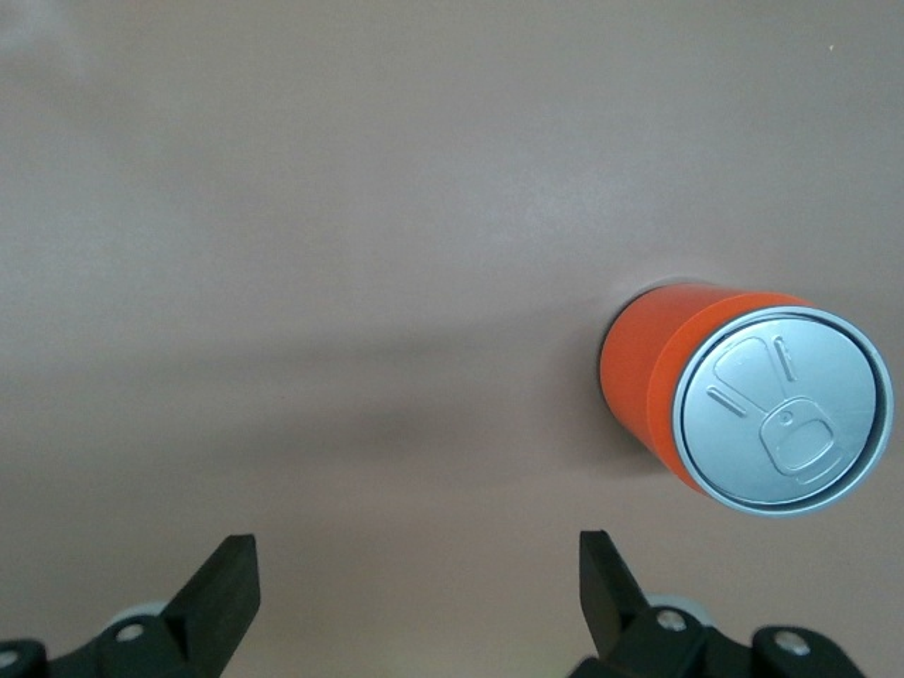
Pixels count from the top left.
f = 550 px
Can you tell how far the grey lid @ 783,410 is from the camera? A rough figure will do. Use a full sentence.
From the lens, the grey lid @ 783,410 is about 0.41 m away.

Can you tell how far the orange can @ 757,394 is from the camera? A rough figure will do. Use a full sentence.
From the lens, the orange can @ 757,394 is about 0.41 m away.

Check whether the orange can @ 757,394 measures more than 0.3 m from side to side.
No

